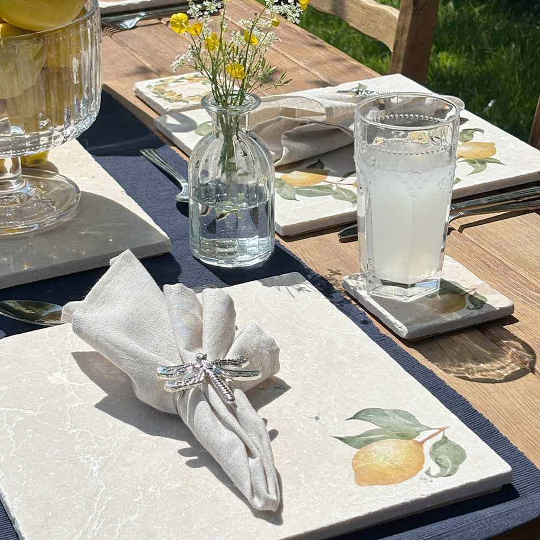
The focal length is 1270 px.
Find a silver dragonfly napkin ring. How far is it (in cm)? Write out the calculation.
Pixel: (208, 372)
Endpoints: (159, 376), (260, 372)
Size in pixels = sqrt((260 - 159)^2 + (376 - 372)^2) = 101 px
Real size ≈ 6.7 cm
Distance from the camera = focal length * real size / size in pixels = 1270 * 6.7 / 101 = 84.2 cm
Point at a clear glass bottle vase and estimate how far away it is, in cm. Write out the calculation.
Pixel: (231, 189)
Endpoints: (229, 107), (233, 267)
Size in pixels = sqrt((233 - 229)^2 + (267 - 107)^2) = 160 px
Real size ≈ 13.2 cm
Distance from the camera = focal length * real size / size in pixels = 1270 * 13.2 / 160 = 104.8 cm
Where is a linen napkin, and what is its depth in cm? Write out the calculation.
Pixel: (177, 341)
Endpoints: (108, 270), (278, 501)
Size in pixels = sqrt((278 - 108)^2 + (501 - 270)^2) = 287 px
Real size ≈ 19.5 cm
Distance from the camera = focal length * real size / size in pixels = 1270 * 19.5 / 287 = 86.3 cm
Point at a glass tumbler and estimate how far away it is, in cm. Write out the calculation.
Pixel: (404, 189)
Endpoints: (399, 299), (409, 92)
Size in pixels = sqrt((409 - 399)^2 + (299 - 92)^2) = 207 px
Real size ≈ 15.9 cm
Distance from the camera = focal length * real size / size in pixels = 1270 * 15.9 / 207 = 97.6 cm
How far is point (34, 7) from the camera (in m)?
0.993
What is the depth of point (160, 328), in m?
0.881
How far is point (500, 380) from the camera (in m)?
0.908
